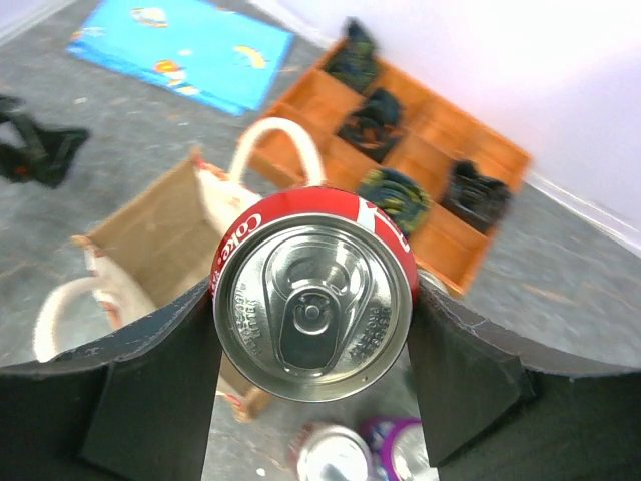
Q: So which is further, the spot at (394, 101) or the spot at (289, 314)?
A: the spot at (394, 101)
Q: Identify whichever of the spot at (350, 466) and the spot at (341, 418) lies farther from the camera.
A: the spot at (341, 418)
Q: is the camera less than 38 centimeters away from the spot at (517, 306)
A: no
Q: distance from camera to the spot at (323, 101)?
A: approx. 59.6 centimeters
